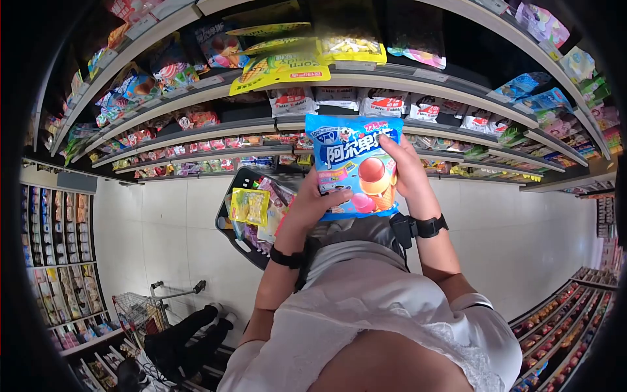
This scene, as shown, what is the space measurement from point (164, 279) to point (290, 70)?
2.087m

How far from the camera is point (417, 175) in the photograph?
0.298 m

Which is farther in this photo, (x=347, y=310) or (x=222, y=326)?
(x=222, y=326)

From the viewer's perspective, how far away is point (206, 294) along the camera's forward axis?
4.456 ft

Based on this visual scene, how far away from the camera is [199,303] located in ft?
4.470

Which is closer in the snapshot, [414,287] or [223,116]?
[414,287]

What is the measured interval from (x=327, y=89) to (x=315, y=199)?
1.570ft

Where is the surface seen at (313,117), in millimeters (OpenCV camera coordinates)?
(-21, -138, 315)

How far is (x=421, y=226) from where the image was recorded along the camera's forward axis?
337 mm

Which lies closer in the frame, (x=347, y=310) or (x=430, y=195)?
(x=347, y=310)

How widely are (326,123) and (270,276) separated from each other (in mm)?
295

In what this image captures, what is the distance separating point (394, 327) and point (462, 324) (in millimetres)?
84

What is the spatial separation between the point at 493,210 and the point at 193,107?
217.6 cm

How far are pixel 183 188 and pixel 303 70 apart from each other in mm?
1612

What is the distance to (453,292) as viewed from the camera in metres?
0.266

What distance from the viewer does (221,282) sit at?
4.493 feet

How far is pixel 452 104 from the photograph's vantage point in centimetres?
57.9

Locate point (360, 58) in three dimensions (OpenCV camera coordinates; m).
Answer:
(0.085, -0.340, 0.387)

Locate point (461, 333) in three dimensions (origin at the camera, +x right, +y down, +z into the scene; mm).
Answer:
(152, 148, 147)

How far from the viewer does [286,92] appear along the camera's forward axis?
540 millimetres

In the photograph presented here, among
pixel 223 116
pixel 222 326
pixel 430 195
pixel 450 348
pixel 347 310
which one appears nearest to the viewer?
pixel 450 348

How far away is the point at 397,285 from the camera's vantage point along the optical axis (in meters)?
0.238

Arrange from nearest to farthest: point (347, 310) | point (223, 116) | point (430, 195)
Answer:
point (347, 310), point (430, 195), point (223, 116)
